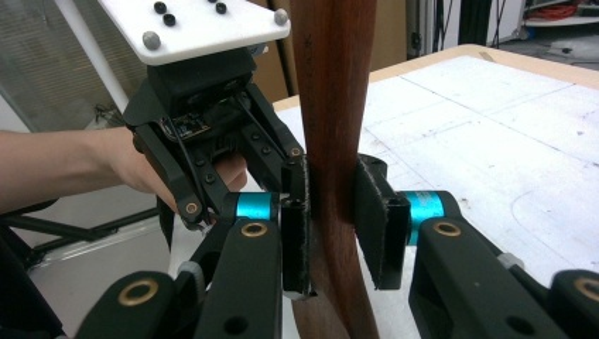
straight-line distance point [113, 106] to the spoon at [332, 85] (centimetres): 276.3
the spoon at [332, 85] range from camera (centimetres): 8.1
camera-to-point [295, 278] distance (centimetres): 7.8
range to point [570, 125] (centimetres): 31.6
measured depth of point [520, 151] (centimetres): 29.9
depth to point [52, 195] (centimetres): 29.5
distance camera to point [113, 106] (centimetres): 238.1
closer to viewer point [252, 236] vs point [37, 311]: point [252, 236]
